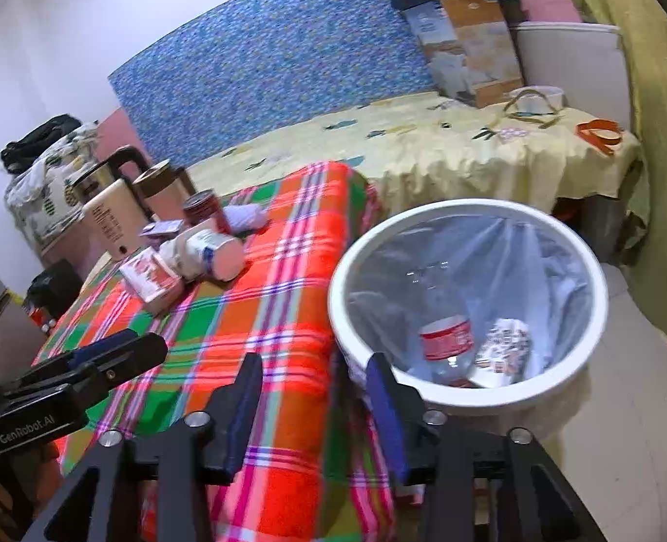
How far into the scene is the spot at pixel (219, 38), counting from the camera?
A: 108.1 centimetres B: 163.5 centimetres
A
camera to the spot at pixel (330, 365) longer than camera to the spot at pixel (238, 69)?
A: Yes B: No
B
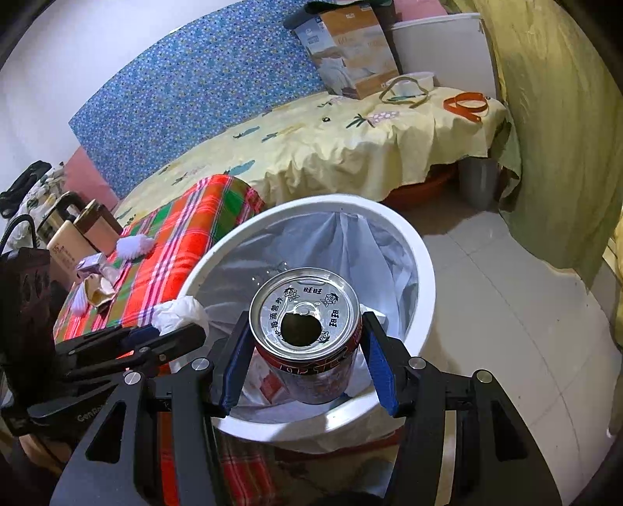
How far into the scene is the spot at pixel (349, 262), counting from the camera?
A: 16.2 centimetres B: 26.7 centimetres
B
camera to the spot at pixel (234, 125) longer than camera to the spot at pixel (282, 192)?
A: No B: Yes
B
